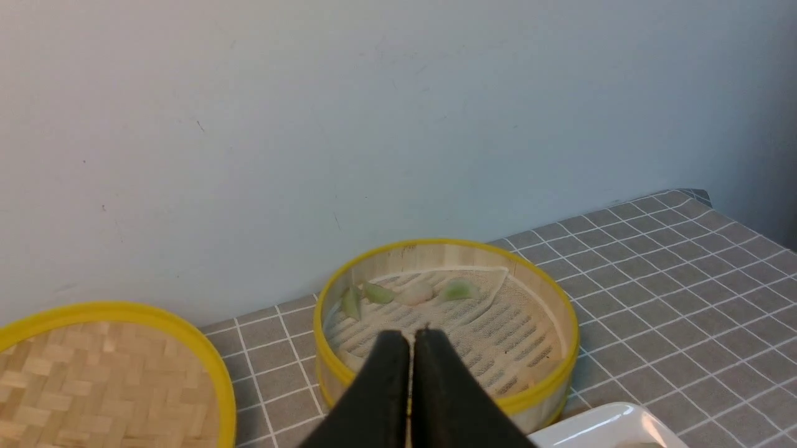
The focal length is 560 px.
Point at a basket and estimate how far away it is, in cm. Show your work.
Position in the image: (510, 327)
Edge pixels: (315, 312), (577, 347)
Size in the image = √((577 - 315)² + (347 - 312)²) = 264 px
Real size ≈ 25.2 cm
Depth = focal length × real size / size in the image = 560 × 25.2 / 264 = 53.5 cm
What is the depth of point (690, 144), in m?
0.895
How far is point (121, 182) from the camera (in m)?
0.529
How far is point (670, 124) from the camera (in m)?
0.849
